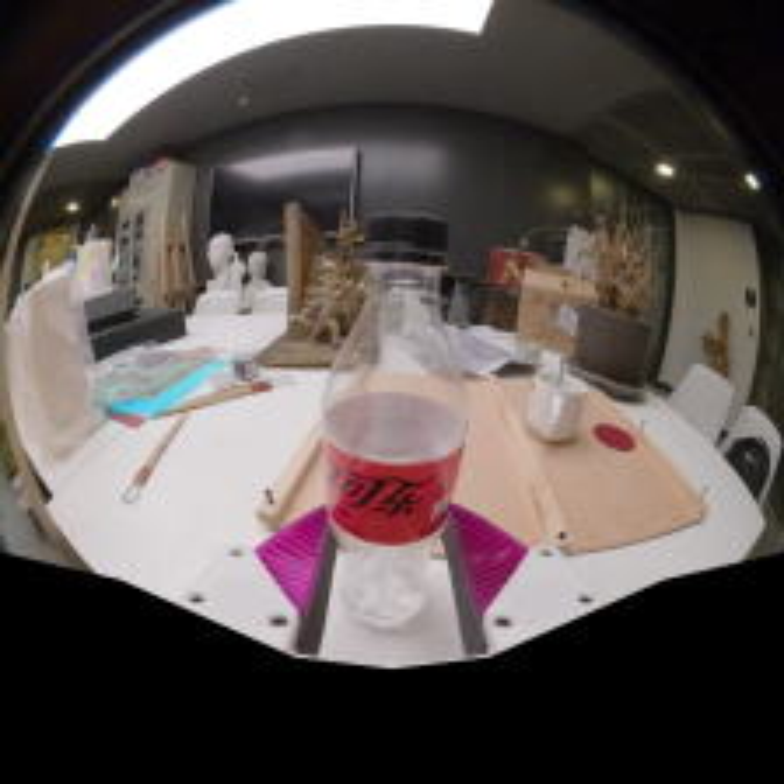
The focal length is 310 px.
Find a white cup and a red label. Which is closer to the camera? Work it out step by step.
White cup: at (554, 414), depth ≈ 37.2 cm
Red label: at (372, 502), depth ≈ 10.1 cm
Compare the depths: 10.1 < 37.2
Closer: red label
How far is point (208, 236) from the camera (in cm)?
226.2
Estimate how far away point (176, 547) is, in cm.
19.8
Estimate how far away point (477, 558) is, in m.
0.10
